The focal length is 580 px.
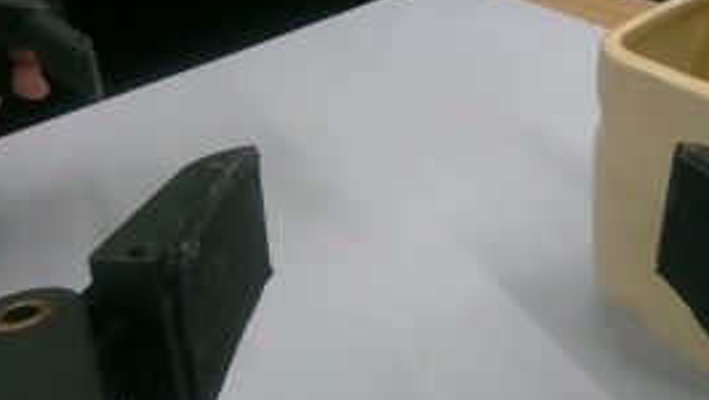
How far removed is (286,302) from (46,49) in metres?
0.143

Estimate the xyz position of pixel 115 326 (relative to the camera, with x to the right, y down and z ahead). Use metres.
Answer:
(-0.029, 0.016, 0.076)

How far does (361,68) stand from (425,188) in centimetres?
17.0

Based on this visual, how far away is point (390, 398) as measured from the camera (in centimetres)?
21.9

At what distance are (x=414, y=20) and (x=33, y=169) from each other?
1.050 ft

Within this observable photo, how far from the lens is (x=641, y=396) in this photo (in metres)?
0.193

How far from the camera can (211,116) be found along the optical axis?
0.443 meters

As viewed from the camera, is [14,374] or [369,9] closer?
[14,374]

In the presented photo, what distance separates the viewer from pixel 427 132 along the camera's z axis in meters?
0.362

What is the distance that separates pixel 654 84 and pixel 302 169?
0.778 ft

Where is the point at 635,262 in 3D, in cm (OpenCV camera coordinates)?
(9.9, 2.2, 19.2)

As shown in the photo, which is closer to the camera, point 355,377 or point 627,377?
point 627,377

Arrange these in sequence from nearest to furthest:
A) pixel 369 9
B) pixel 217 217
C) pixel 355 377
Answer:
pixel 217 217
pixel 355 377
pixel 369 9

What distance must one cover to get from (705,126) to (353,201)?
20.4cm

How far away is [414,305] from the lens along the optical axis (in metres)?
0.253

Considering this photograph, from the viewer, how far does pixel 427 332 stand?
240mm

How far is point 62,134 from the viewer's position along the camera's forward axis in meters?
0.472

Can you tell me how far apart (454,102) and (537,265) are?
16.1 cm

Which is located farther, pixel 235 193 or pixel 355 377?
pixel 355 377

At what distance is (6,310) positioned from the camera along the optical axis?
2.88 inches

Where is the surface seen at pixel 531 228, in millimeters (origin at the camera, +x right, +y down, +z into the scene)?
(86, 14, 273)

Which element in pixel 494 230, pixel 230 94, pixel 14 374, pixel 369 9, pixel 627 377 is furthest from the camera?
pixel 369 9

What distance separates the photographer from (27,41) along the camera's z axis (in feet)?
0.806
